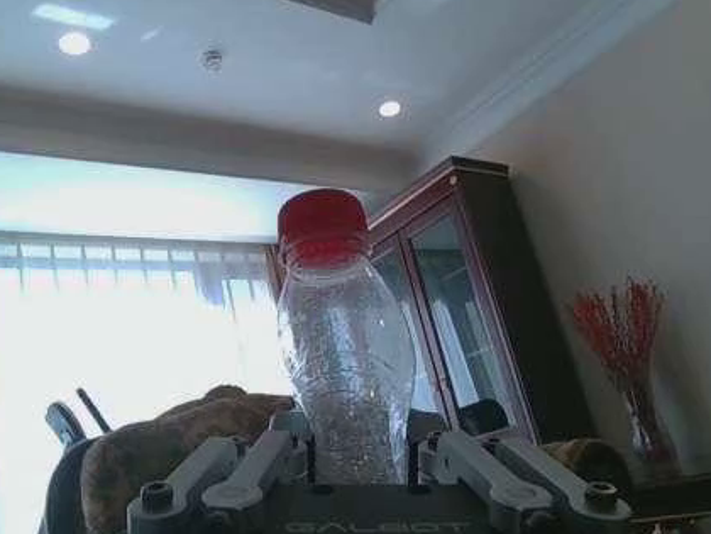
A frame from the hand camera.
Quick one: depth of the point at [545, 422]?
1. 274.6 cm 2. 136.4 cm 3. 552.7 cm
1
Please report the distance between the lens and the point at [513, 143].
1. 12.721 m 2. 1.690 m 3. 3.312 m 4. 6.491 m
3
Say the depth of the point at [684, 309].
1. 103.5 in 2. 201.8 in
1
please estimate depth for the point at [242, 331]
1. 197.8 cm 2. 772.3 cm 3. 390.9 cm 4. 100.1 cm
3
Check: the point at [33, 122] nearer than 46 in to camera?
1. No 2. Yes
1
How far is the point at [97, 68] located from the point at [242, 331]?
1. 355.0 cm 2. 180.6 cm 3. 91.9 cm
2
